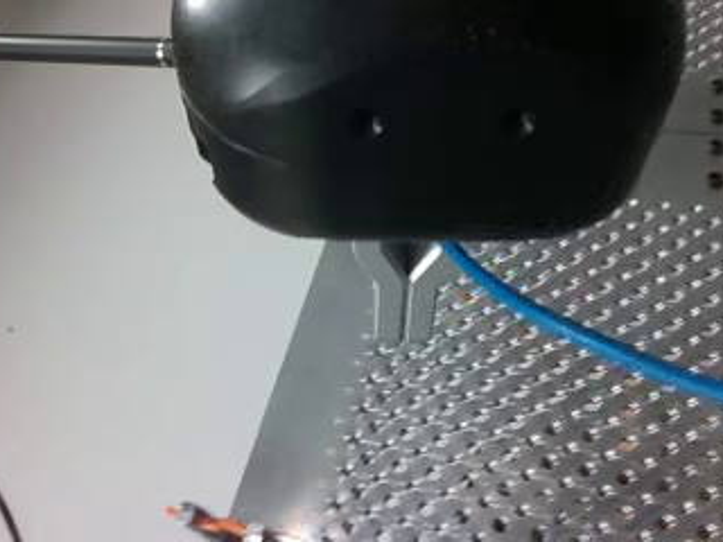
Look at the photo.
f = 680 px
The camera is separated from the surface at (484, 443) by 39.2 cm.
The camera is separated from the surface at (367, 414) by 41.6 cm.
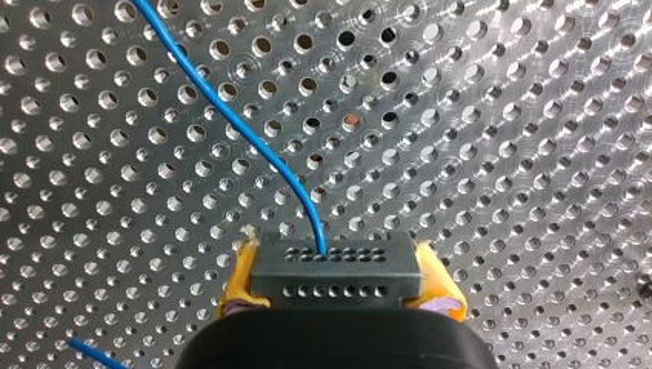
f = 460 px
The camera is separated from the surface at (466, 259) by 27.3 cm.
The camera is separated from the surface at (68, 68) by 22.5 cm.
